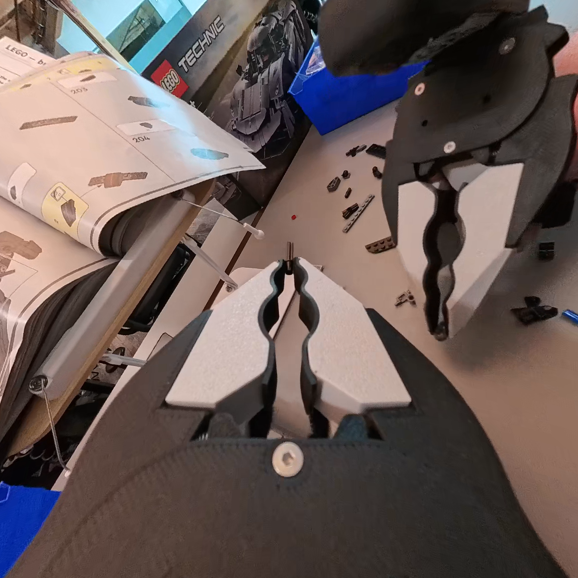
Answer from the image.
Operator: From where the camera is, is point <3, 573> the more distant one compared to point <153, 15>? Reply YES or NO.
Robot: NO
Operator: Give me the depth of point <221, 112>.
Robot: 41.9 centimetres
Operator: Give the depth of point <179, 10> relative to the camera.
Robot: 478.2 centimetres
Operator: So how far away from us is point <370, 406> in this picture?
Robot: 6.3 centimetres
